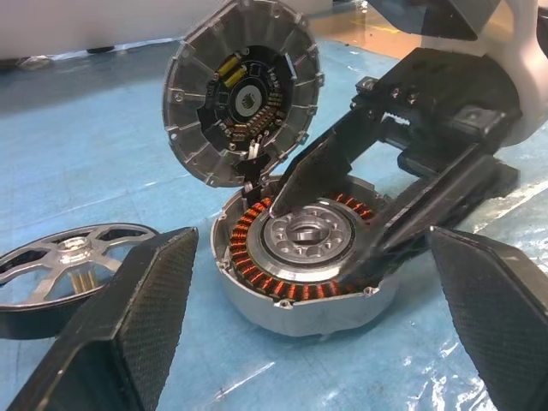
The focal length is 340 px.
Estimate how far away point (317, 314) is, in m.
0.140
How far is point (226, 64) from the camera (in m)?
0.147
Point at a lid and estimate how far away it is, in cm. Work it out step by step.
Position in the image: (244, 79)
Edge pixels: (173, 150), (311, 34)
Size in the image = sqrt((311 - 173)**2 + (150 - 34)**2) = 180 px
Actual size ~ 8.5 cm
Depth = focal length * actual size / size in the image = 340 * 8.5 / 180 = 16.1 cm
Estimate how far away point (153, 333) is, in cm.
7.1
